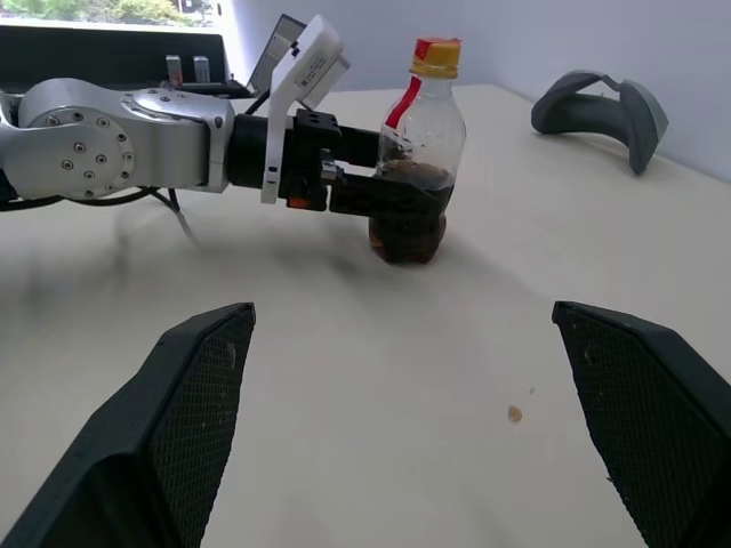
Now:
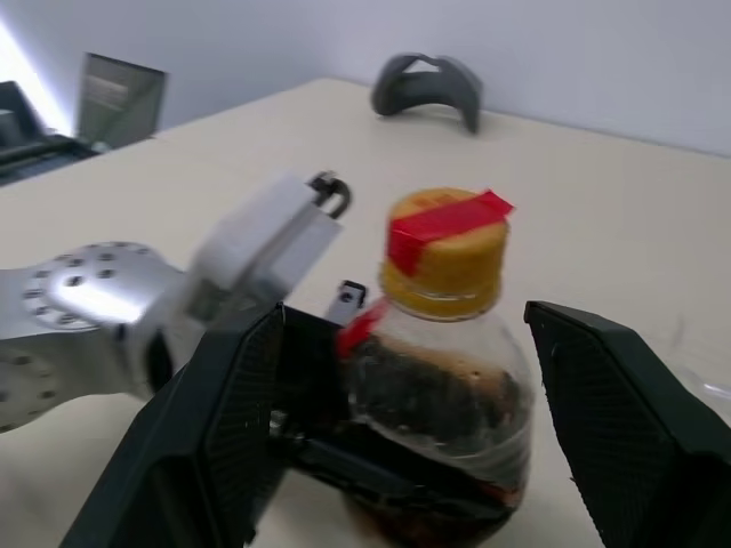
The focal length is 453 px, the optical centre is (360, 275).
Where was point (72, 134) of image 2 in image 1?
[246, 83]
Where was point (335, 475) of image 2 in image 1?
moved
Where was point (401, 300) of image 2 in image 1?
moved
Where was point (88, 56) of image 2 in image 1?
[282, 16]
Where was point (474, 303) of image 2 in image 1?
moved
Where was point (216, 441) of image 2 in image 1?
on the gripper
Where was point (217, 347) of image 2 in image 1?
on the gripper
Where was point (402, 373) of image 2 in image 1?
moved
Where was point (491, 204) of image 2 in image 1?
moved
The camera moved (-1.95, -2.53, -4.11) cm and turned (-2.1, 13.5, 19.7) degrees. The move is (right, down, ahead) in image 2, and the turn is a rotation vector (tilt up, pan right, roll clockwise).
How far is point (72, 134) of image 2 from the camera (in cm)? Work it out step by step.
In image 1: (246, 83)
Lens distortion: small
With the camera's turn undone = (246, 83) rotated by (2.1, -13.5, -19.7) degrees = (50, 116)
Disparity in x = 50 − 72 = -22 px
Pixels from centre = 50 − 360 = -310 px
Depth = (focal length × move right − pixels from centre × move ahead) / disparity = (453 × (-1.95) − (-310) × (-4.11)) / (-22) = (-883.35 − 1274.1) / (-22) = -2157.45 / (-22) = 98.1 cm
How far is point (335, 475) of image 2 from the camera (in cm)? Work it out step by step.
In image 1: it moved, so can't triangulate
Depth by eye ≈ 14.4 cm
